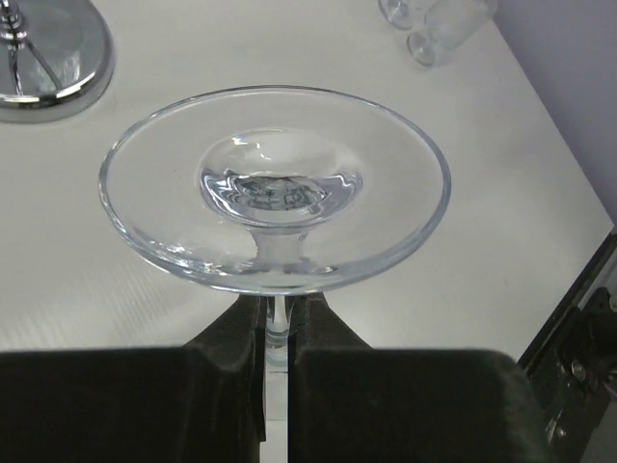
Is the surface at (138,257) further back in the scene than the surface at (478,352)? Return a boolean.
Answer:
True
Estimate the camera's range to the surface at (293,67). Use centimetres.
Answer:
45.0cm.
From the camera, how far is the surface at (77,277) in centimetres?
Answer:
28.2cm.
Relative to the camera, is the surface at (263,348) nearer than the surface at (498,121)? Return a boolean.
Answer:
True
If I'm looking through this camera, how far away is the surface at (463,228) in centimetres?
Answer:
51.6cm.
